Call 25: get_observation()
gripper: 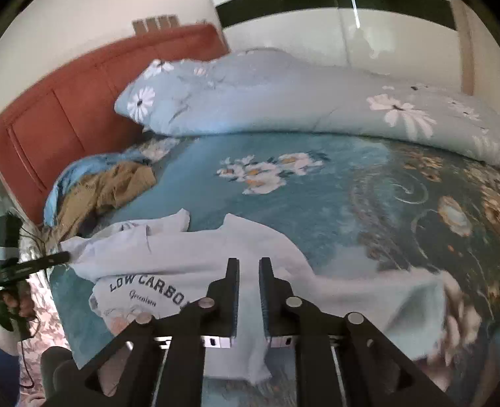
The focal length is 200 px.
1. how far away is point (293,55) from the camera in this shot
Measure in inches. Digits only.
52.6
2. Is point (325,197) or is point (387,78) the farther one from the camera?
point (387,78)
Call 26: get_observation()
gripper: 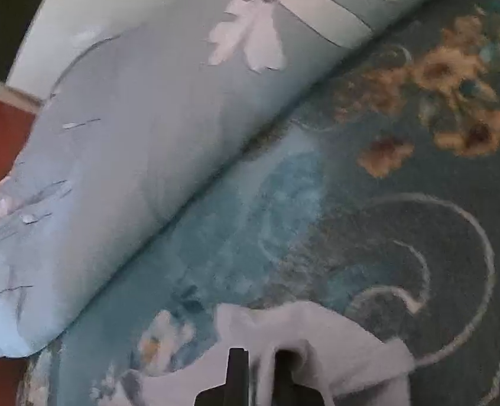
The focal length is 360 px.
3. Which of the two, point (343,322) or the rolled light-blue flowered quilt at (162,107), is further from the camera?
rolled light-blue flowered quilt at (162,107)
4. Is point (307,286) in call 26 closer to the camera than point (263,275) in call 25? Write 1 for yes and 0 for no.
0
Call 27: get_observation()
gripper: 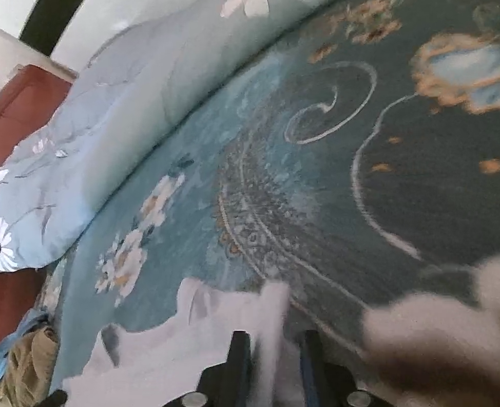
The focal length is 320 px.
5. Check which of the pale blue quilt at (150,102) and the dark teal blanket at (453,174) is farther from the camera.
pale blue quilt
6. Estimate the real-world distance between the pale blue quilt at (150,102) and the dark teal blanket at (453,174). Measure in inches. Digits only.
16.1
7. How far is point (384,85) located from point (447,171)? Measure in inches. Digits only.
3.2
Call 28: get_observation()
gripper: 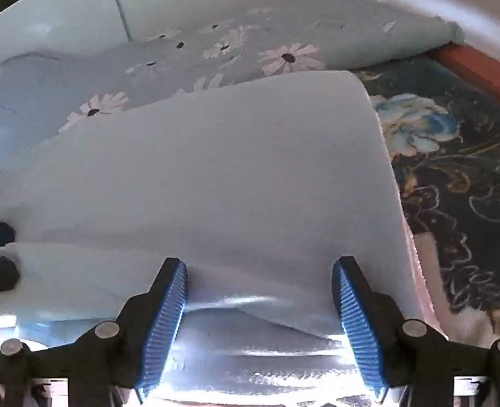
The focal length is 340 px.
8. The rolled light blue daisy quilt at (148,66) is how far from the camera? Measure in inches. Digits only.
35.3
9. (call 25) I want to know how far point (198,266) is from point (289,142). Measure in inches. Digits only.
14.0
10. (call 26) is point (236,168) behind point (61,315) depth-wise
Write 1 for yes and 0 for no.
0
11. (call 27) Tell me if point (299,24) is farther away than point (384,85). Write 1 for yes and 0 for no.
1
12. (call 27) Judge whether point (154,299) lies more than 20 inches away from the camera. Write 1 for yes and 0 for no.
0
